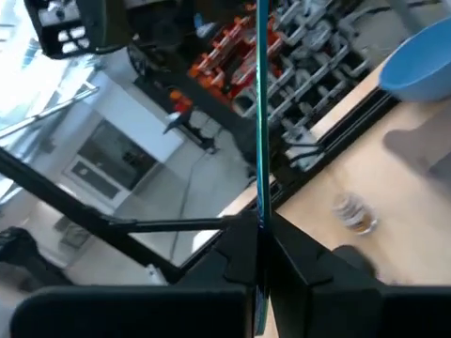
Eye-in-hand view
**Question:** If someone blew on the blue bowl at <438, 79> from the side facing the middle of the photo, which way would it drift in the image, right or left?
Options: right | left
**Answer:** right

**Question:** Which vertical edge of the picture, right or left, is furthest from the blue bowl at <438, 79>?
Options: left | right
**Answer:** left

